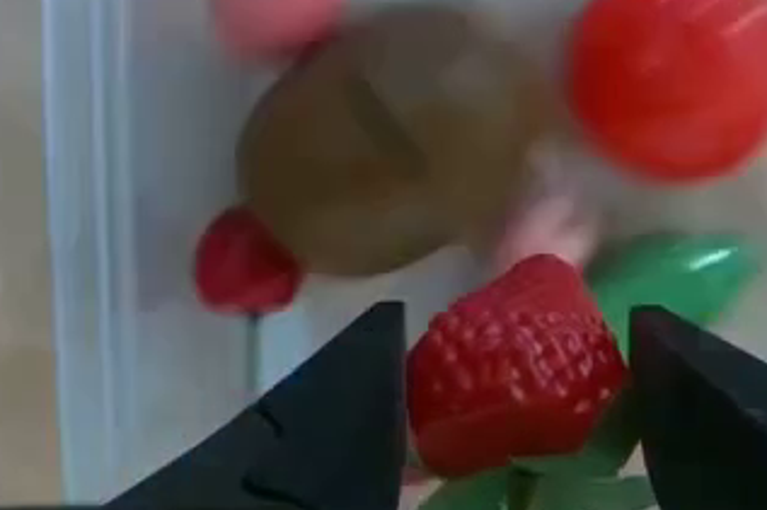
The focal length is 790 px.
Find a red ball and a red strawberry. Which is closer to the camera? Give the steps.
Red ball: at (690, 37), depth ≈ 16.9 cm
Red strawberry: at (518, 375), depth ≈ 9.8 cm
Depths: 9.8 < 16.9
Closer to the camera: red strawberry
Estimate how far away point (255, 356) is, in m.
0.208
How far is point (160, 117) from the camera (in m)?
0.191
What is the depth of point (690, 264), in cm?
22.1
